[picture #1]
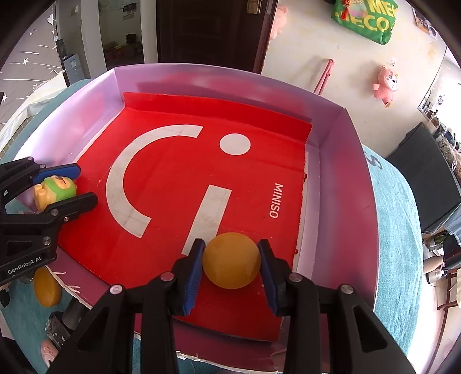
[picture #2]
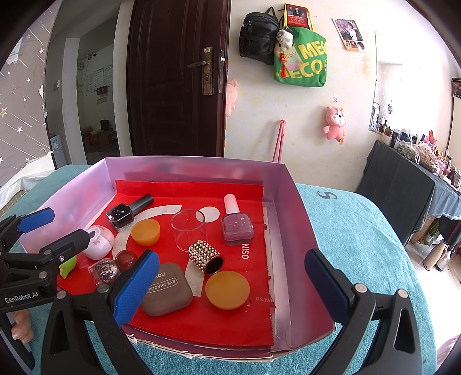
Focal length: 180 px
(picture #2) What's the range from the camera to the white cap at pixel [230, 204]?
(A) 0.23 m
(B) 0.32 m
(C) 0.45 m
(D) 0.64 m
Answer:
A
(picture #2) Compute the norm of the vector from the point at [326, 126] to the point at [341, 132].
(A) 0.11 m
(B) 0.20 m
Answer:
A
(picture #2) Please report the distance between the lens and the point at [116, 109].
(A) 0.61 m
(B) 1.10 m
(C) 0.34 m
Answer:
B
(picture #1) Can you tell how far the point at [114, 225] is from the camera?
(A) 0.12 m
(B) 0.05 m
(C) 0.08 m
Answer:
A
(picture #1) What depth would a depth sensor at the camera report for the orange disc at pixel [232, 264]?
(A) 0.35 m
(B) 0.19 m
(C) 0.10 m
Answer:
C
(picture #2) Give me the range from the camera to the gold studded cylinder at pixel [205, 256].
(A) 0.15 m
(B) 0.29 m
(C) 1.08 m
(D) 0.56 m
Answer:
A
